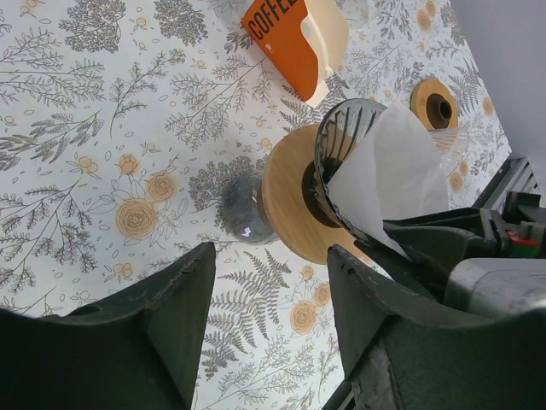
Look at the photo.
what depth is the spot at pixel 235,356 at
0.379 metres
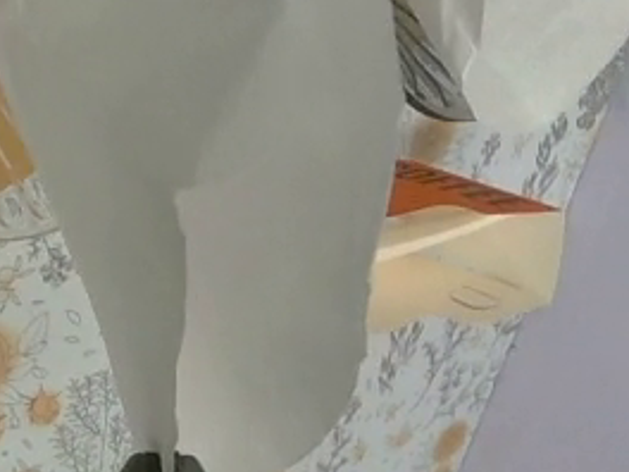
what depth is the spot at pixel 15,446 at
0.478 metres
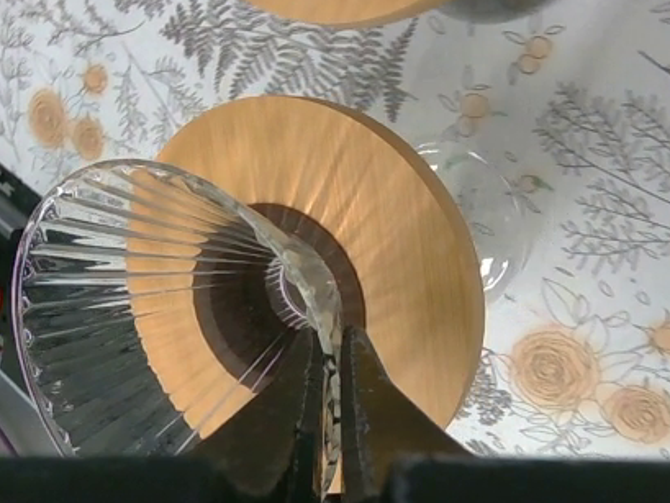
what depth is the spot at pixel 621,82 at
0.262 metres
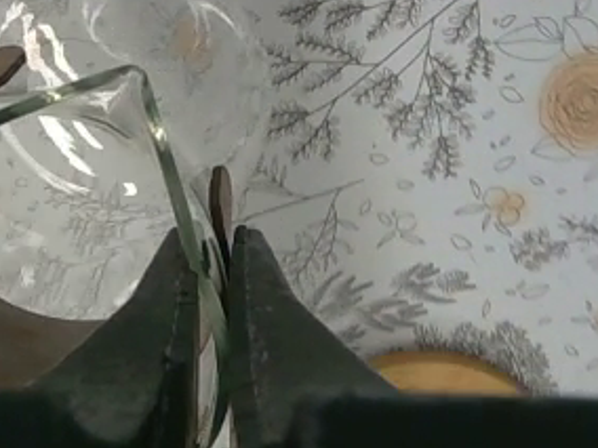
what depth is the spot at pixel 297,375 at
0.085 metres
